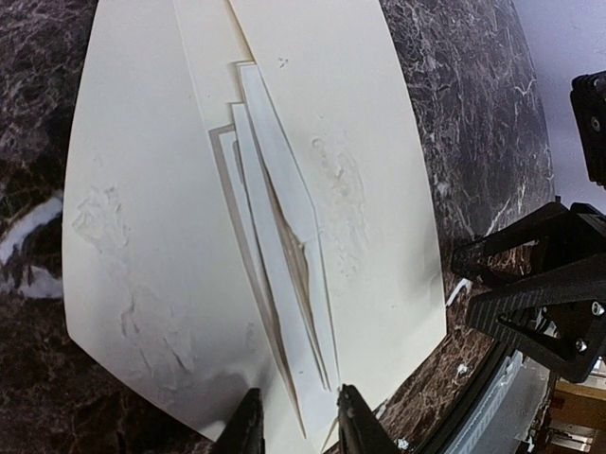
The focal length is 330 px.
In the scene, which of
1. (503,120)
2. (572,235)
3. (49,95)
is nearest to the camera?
(49,95)

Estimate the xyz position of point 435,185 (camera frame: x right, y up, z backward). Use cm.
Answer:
(8.0, 2.4, -17.2)

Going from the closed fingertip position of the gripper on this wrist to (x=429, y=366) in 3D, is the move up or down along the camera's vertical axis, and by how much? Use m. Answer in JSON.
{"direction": "down", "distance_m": 0.033}

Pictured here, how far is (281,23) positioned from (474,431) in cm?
37.2

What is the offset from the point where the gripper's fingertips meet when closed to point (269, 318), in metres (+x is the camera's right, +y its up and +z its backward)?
(-0.011, 0.023, -0.017)

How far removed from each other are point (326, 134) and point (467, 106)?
15.1 centimetres

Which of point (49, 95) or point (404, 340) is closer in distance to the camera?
point (49, 95)

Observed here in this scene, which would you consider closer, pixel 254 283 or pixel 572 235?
pixel 254 283

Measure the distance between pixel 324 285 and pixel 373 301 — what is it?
0.104 feet

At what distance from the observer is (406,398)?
0.550 ft

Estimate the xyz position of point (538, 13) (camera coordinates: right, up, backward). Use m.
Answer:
(0.442, 0.390, -0.382)

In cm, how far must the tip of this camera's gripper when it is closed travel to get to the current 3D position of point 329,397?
4.2

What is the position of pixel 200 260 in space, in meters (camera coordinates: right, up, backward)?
(-0.028, -0.010, -0.095)

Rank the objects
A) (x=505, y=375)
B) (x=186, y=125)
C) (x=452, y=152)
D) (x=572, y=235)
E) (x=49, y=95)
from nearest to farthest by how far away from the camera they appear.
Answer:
(x=49, y=95), (x=186, y=125), (x=572, y=235), (x=452, y=152), (x=505, y=375)

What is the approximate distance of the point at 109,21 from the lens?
0.072 meters

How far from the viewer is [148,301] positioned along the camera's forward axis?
3.36 inches

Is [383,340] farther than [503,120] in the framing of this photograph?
No

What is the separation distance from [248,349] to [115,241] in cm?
5.6

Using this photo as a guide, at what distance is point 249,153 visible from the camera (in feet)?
0.337

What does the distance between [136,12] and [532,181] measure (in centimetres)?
42.9

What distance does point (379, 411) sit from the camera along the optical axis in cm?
15.1

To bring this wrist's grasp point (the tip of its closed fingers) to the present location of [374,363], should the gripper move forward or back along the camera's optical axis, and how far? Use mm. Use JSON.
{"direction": "forward", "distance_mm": 52}

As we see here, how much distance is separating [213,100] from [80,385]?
95 mm

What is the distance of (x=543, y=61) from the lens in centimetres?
41.3

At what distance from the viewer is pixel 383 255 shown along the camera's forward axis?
5.64 inches

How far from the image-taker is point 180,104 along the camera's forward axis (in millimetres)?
88

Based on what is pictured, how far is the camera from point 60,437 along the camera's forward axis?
66mm
